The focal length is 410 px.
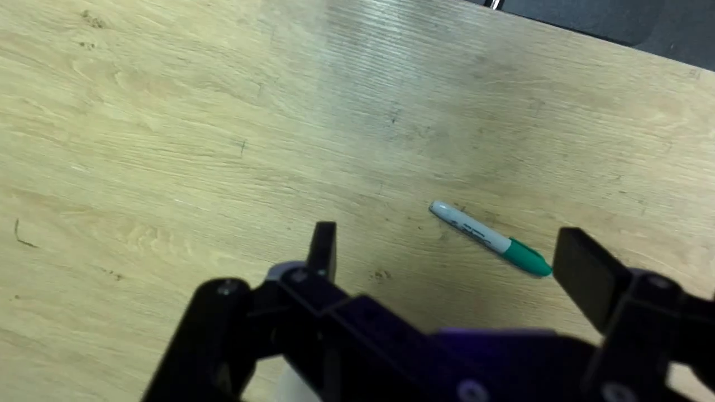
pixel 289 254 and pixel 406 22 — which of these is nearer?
pixel 406 22

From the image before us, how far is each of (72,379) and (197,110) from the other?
37.9cm

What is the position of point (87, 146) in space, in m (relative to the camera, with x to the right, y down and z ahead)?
(-0.304, -0.062, 0.456)

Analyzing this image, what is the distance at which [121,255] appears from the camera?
18.86 inches

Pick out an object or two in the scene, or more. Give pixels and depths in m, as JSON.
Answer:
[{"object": "marker", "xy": [486, 237], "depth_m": 0.418}]

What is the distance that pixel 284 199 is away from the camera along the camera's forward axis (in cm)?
44.7

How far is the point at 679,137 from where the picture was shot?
1.318ft

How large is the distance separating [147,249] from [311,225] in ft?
0.647

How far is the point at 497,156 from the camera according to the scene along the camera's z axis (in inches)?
16.43

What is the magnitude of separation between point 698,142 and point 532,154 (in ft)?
0.518

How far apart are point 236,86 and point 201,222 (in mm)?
155

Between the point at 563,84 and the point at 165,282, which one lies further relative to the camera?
the point at 165,282

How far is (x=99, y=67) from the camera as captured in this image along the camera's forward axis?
440 millimetres

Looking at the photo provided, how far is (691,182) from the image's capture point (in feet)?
1.339

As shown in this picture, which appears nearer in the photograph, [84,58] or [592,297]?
[592,297]

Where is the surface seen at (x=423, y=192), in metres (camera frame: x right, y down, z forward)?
(0.066, -0.010, 0.430)

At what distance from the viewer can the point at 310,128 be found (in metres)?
0.431

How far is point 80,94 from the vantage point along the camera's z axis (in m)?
0.447
